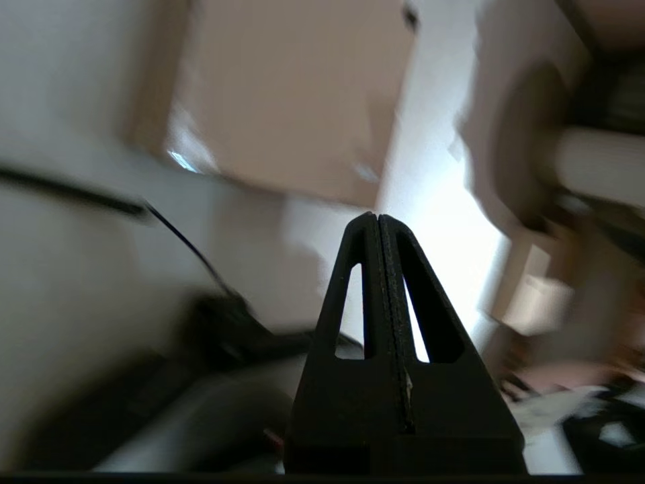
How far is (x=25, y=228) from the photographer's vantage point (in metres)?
0.523

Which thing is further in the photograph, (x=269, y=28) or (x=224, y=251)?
(x=224, y=251)

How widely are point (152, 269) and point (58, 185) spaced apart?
17.0 centimetres

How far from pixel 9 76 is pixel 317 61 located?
0.341 m

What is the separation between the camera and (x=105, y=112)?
54.1 cm

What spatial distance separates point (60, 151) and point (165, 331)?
29.4cm

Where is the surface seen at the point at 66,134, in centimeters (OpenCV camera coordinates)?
(-29.9, -12.6, 52.2)

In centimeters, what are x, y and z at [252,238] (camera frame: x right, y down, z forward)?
(-11.7, -0.6, 74.8)

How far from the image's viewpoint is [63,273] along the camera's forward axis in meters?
0.564

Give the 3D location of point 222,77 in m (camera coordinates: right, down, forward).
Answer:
(-0.109, -0.179, 0.482)

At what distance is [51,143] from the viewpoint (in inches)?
20.27

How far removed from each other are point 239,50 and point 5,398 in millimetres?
515

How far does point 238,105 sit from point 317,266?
0.430 m

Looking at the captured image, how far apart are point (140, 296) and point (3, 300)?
0.530 feet

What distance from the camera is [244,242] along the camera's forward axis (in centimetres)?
74.0

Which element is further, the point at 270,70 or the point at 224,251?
the point at 224,251

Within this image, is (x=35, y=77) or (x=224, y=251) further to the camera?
(x=224, y=251)

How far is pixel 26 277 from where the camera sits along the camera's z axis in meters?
0.539

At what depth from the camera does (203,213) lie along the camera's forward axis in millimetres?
672

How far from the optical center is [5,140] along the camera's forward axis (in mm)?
487

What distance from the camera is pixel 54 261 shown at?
0.553 m
